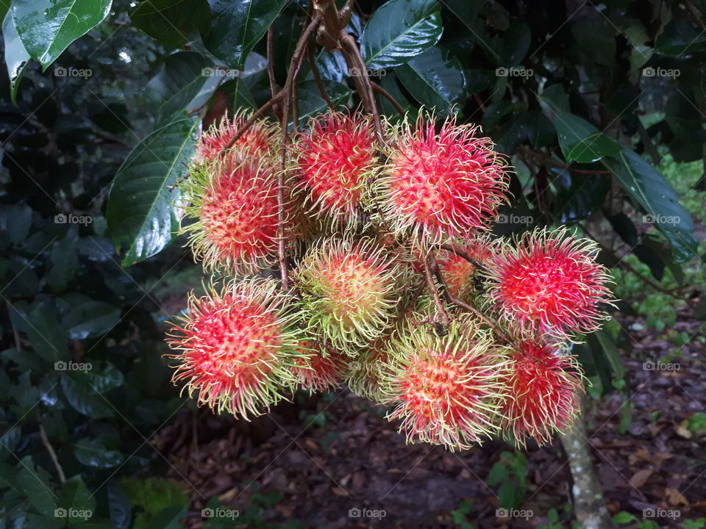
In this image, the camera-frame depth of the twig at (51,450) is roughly 25 in.
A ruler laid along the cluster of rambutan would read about 8 in.
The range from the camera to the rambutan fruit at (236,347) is 15 in.
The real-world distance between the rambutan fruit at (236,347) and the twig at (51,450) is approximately 13 in.
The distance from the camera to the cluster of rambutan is 16 in.
